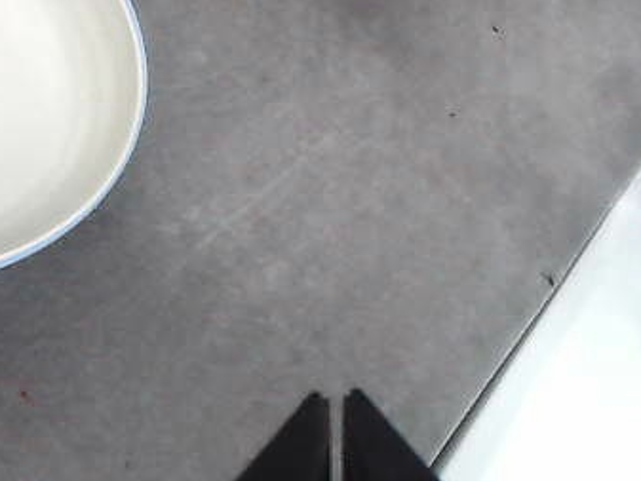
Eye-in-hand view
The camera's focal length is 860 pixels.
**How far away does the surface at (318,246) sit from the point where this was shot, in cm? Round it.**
Approximately 41 cm.

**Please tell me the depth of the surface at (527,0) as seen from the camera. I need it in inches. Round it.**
Approximately 22 in.

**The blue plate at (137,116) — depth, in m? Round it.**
Approximately 0.32 m.

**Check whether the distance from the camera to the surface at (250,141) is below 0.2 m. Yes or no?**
No.

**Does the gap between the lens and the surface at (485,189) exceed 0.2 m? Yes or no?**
Yes.

